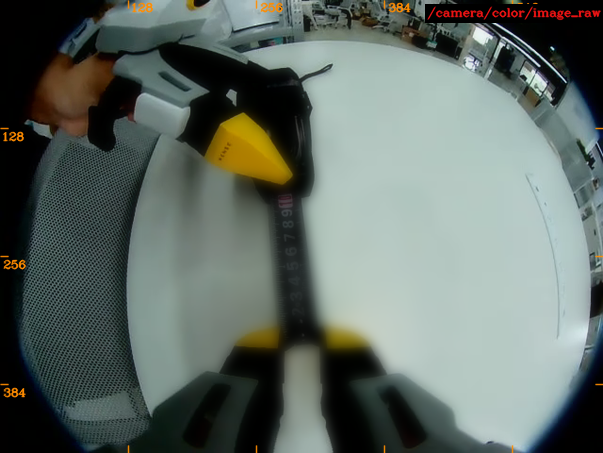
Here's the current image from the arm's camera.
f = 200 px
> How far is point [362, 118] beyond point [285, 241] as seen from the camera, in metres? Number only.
0.060
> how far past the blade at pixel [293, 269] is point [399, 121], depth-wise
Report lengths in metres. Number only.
0.064
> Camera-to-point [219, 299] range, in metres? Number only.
0.135
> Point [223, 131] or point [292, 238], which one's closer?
point [223, 131]
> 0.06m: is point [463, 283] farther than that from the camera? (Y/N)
Y
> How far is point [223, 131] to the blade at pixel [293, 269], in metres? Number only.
0.089
